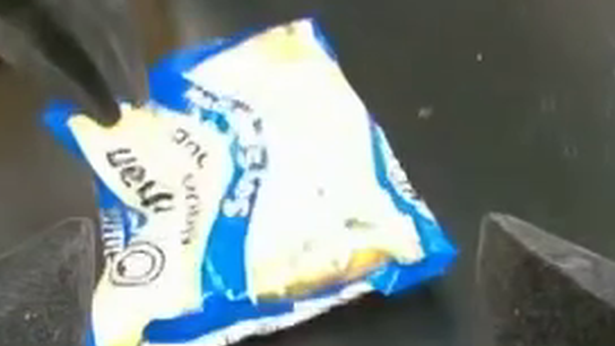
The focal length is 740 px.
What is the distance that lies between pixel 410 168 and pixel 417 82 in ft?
0.137

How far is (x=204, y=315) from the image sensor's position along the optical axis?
22.3 centimetres

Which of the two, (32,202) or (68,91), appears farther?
(32,202)

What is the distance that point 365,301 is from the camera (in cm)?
25.2

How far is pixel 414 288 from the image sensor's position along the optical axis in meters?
0.251

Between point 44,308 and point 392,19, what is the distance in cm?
26.3

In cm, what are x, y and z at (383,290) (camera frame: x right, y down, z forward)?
(2.2, 3.5, 22.5)

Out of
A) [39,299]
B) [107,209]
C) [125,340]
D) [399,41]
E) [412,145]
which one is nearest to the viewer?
[39,299]

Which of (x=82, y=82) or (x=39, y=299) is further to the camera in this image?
(x=82, y=82)

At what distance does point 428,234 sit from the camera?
0.737 ft

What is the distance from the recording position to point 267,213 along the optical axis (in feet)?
0.776

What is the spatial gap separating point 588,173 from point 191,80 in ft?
0.480

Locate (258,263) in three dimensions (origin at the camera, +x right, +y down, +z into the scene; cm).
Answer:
(-1.5, 2.7, 22.7)

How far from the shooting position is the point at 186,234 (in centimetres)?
24.0

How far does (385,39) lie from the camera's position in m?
0.317

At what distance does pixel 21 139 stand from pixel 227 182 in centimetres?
13.3

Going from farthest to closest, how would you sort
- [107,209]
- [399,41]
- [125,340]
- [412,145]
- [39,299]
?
[399,41], [412,145], [107,209], [125,340], [39,299]

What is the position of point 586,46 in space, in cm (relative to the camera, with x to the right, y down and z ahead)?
(10.7, -4.9, 29.3)

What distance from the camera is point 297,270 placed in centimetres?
22.2

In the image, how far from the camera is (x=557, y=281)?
0.089 meters

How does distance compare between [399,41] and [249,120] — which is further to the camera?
[399,41]

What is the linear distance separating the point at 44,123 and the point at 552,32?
224mm

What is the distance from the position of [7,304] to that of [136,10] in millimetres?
310
